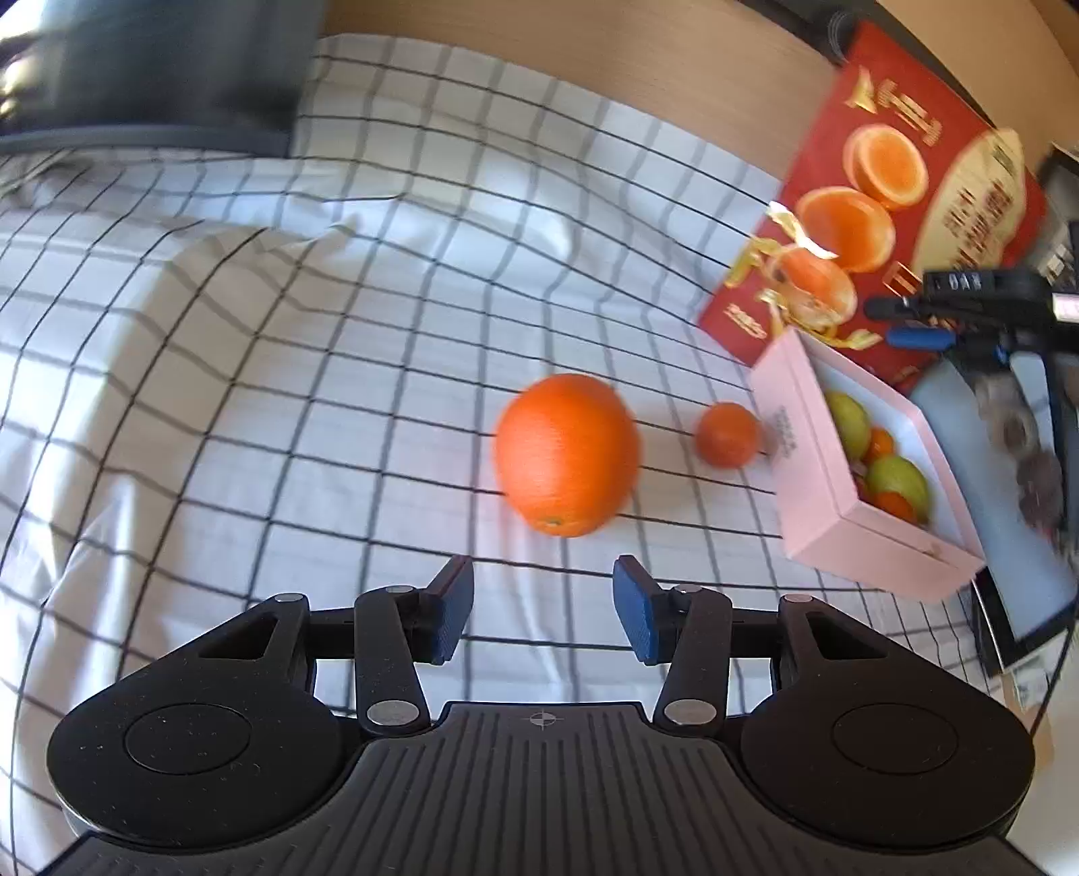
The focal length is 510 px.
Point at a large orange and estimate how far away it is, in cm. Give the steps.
Location: (567, 445)
Edges: (522, 393), (612, 516)
Size in pixels = √((612 - 522)² + (516 - 393)²) = 152 px
Real size ≈ 6.9 cm
Depth = focal length · real size / size in pixels = 510 · 6.9 / 152 = 23.2 cm
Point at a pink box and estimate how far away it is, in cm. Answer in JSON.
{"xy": [837, 534], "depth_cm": 27.4}
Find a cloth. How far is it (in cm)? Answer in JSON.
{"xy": [260, 372], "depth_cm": 25.2}
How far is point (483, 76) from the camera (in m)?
0.335
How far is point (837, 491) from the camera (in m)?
0.275
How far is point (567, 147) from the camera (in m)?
0.386
